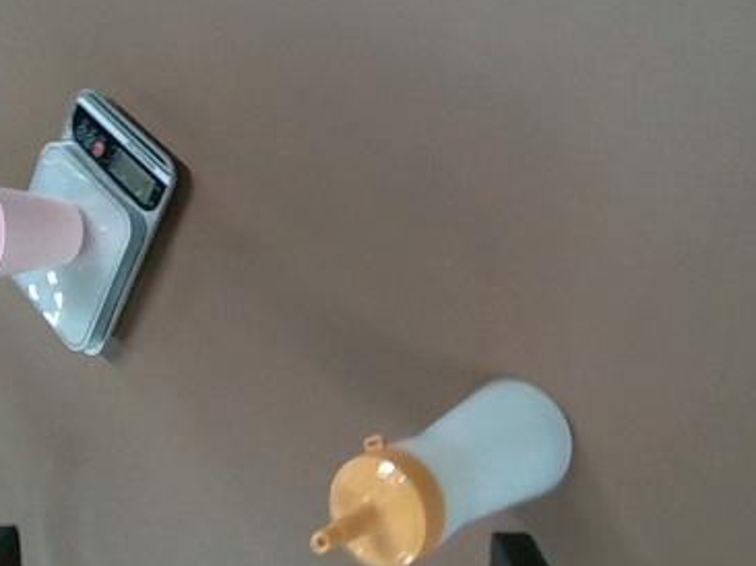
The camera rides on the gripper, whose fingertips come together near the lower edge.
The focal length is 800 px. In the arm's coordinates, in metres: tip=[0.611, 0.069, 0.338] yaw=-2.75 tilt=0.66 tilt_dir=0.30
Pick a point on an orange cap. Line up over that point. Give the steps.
Orange cap: pixel (385, 500)
Going straight down, the gripper lands at: (670, 332)
Error right in the picture: about -0.085 m
Error up in the picture: about -0.062 m
Picture right, in the arm's axes = (cos(yaw), sin(yaw)) = (cos(-2.75), sin(-2.75)) = (-0.924, -0.382)
Picture up, in the arm's axes = (-sin(yaw), cos(yaw)) = (0.382, -0.924)
Move = error right * picture right + error up * picture up = -0.085 * (-0.924, -0.382) + (-0.062) * (0.382, -0.924) = (0.055, 0.090) m
Target = tip + move = (0.611, 0.069) + (0.055, 0.090) = (0.666, 0.159) m
Length of the move = sqrt(0.055^2 + 0.090^2) = 0.105 m
Lined up already (within 0.02 m)? 0.105 >= 0.02, so no
